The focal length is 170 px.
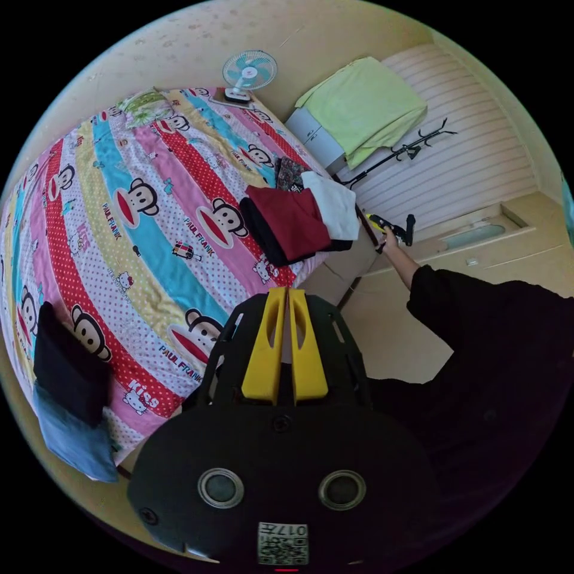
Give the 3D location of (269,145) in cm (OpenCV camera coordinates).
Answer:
(-12.1, -84.4, 75.0)

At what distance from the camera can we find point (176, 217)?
46.9 centimetres

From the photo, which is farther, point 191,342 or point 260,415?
point 191,342

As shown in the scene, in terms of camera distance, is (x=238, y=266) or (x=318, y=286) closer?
(x=238, y=266)

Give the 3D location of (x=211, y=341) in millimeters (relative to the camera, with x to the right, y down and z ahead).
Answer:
(-239, 150, 464)

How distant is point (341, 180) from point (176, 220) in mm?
2108

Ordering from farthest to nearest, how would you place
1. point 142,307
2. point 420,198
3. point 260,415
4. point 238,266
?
point 420,198 > point 238,266 > point 142,307 > point 260,415

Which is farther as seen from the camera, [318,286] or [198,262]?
[318,286]

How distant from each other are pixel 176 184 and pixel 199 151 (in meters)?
0.226

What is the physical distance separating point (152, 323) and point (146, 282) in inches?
4.75

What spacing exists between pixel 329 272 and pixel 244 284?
1.276 metres

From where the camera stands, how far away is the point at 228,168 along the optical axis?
1.938ft

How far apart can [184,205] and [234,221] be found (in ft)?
0.659

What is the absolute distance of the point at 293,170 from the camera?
76.9cm

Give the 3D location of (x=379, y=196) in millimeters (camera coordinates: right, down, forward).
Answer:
(1150, -1217, 1770)

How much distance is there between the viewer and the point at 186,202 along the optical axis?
49.3cm

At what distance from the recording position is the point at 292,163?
77.6 cm

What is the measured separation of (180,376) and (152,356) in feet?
0.339

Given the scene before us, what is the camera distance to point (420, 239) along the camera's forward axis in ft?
5.963

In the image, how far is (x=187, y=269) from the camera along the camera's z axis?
18.53 inches

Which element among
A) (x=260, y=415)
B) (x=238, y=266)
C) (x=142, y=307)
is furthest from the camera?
(x=238, y=266)

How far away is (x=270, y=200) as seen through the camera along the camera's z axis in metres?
0.597

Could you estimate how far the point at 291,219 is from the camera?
24.11 inches
